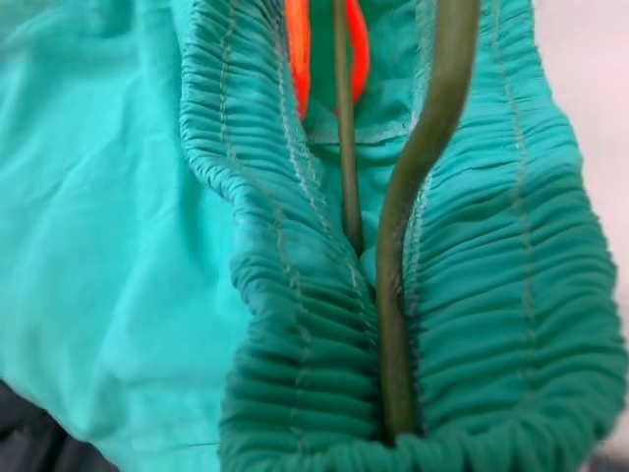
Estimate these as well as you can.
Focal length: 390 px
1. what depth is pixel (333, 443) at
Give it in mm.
72 mm.
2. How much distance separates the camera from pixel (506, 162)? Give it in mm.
88 mm.
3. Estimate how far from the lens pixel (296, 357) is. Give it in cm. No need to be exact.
8 cm.
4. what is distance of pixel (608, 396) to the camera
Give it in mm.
62 mm.
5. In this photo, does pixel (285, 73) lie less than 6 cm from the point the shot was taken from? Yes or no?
No.
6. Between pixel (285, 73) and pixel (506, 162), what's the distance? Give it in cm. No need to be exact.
6 cm.
